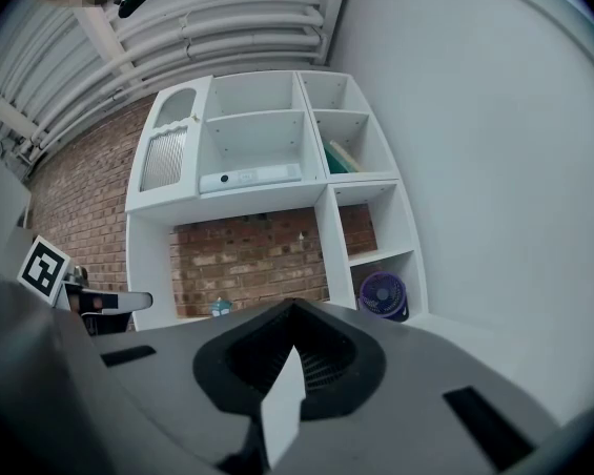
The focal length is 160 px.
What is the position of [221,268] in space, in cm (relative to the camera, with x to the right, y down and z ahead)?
(-36.2, 15.3, 71.7)

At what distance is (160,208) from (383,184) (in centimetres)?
78.6

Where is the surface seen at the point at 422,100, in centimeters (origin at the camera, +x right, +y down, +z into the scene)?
(47.3, -49.8, 37.3)

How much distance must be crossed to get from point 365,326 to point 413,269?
22.77 inches

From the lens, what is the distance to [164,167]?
16.80 inches

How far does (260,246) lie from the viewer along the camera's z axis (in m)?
0.752

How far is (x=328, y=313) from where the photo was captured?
0.086 meters

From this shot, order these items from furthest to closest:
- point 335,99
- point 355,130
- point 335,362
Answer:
1. point 335,99
2. point 355,130
3. point 335,362

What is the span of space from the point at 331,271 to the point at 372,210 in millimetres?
348

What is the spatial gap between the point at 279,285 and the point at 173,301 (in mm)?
503

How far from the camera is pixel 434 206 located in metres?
0.440

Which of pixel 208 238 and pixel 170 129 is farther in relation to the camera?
pixel 208 238

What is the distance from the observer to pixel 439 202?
1.387ft

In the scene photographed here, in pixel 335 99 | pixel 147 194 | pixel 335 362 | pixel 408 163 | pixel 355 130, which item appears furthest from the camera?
pixel 335 99

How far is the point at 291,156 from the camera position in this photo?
0.738 m

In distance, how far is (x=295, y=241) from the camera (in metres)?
0.776

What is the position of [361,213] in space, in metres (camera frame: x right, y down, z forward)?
(0.354, -0.127, 0.834)

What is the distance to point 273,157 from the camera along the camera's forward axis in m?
0.732

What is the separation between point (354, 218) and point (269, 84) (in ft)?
2.753

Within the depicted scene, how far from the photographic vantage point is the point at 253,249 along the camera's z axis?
0.747 m

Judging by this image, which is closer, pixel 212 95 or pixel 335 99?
pixel 212 95

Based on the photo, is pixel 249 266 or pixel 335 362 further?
pixel 249 266

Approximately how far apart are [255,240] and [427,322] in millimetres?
770
